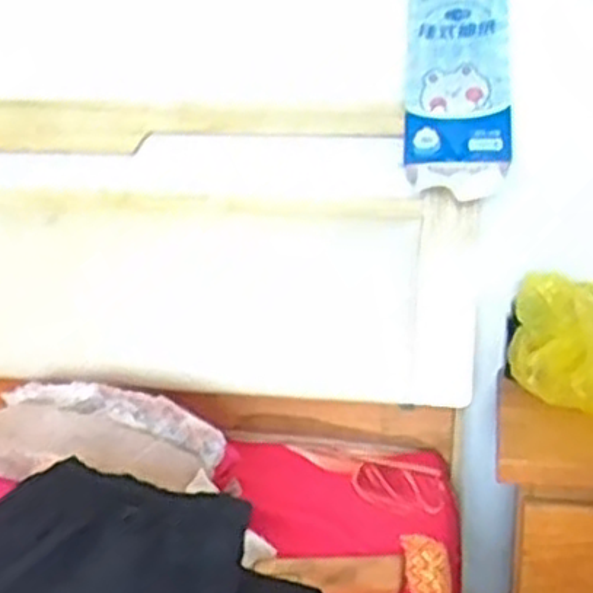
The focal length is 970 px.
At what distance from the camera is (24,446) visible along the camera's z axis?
1031 millimetres

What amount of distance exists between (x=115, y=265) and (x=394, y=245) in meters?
0.391

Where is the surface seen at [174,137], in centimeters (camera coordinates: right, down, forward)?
(-16.4, -21.3, 131.3)

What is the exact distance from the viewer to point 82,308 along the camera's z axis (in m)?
1.372

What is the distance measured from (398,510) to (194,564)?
38.9 centimetres

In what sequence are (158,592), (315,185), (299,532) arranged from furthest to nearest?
(315,185) > (299,532) > (158,592)

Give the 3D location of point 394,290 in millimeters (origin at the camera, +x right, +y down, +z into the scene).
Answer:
(132, -8, 1304)

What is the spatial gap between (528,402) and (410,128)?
1.186 ft

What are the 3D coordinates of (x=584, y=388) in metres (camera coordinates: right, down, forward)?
(0.336, 0.107, 1.116)

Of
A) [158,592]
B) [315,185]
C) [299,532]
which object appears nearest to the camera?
[158,592]

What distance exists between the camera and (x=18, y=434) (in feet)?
3.446

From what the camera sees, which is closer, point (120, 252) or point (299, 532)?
point (299, 532)

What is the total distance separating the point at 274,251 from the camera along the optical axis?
1.335 m

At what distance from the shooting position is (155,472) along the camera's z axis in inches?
39.99

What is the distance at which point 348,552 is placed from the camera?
1.015 meters

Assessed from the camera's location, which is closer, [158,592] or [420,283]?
[158,592]

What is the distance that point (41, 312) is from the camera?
137.1cm

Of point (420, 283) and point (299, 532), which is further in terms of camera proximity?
point (420, 283)

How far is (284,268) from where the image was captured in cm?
134.3

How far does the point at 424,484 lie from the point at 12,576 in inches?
20.73

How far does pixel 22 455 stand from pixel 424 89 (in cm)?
63.5

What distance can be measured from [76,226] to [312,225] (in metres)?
0.325

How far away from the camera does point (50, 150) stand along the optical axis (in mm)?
1373
